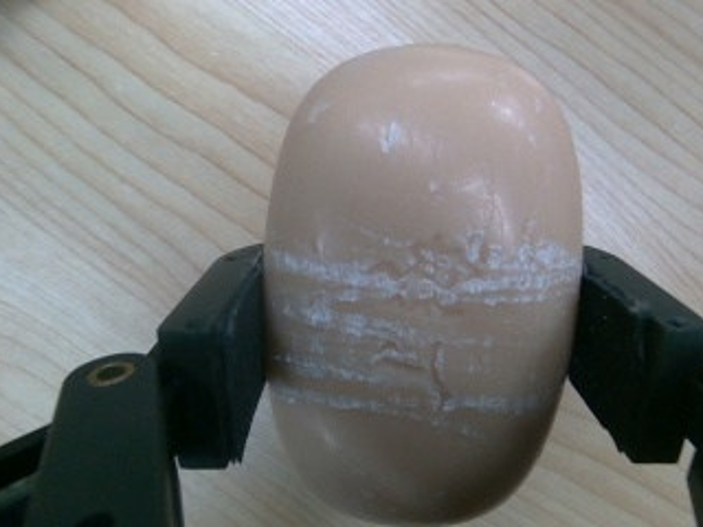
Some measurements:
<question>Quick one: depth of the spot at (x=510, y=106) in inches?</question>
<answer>2.9 inches</answer>
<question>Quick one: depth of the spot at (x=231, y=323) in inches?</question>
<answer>2.8 inches</answer>
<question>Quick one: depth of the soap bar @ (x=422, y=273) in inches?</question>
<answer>2.9 inches</answer>
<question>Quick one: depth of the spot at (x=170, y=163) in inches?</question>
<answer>5.6 inches</answer>
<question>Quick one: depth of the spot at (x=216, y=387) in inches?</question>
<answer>2.7 inches</answer>
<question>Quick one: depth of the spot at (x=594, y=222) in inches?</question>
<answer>5.3 inches</answer>
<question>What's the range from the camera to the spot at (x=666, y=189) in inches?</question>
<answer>5.2 inches</answer>
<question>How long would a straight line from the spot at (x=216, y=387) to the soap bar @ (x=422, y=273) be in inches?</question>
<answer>1.4 inches</answer>
